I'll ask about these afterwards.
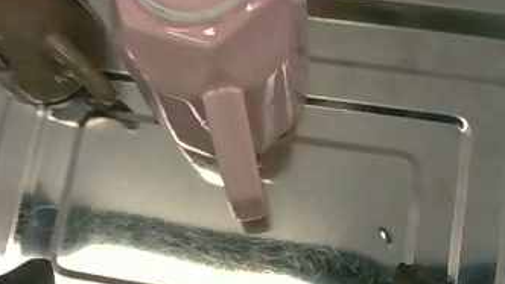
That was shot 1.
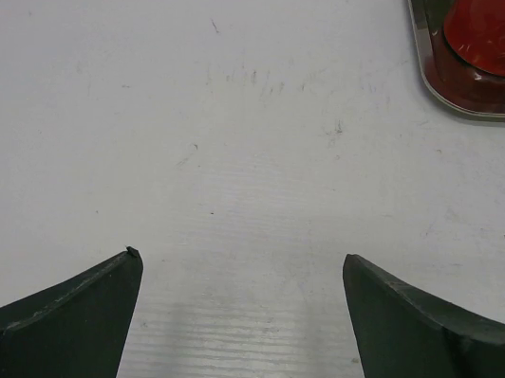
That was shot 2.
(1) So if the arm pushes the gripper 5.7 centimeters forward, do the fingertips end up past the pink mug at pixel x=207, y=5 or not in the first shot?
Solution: no
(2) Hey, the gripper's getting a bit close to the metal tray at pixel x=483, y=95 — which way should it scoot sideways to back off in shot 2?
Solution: left
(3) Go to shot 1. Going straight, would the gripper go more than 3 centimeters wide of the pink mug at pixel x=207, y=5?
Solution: no
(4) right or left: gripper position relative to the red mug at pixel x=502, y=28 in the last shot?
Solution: left
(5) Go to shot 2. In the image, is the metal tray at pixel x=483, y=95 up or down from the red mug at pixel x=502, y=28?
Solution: down
